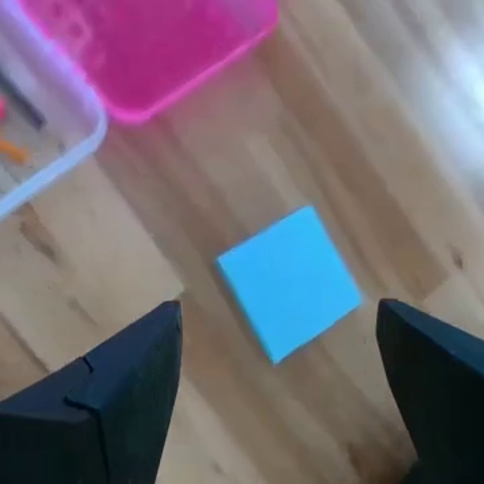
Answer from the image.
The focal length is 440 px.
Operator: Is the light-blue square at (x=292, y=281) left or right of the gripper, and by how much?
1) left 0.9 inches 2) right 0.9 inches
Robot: 2)
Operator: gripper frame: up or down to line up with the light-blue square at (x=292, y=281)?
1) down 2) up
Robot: 1)
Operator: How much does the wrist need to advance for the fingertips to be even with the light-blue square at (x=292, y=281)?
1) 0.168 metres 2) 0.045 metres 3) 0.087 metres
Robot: 1)
